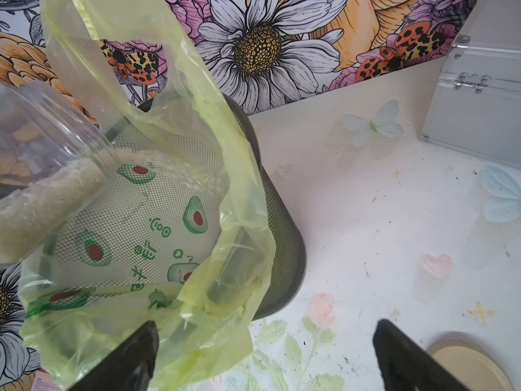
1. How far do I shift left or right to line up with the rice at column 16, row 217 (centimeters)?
Left 17.3 centimeters
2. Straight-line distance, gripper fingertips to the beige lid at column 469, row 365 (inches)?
12.7 inches
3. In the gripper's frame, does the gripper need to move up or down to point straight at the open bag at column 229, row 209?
Up
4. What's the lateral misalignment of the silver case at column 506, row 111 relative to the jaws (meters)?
Right 0.293 meters
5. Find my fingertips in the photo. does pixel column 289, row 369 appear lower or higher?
Lower
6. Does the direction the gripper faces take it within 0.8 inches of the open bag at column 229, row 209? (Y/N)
N
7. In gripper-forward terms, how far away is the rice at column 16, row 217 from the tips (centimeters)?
6.7 centimeters
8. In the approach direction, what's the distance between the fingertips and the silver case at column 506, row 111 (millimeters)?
227 millimeters
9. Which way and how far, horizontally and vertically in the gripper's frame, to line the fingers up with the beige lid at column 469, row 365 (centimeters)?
Right 24.4 centimeters and down 19.1 centimeters
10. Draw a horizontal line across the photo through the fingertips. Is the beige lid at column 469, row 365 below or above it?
Below
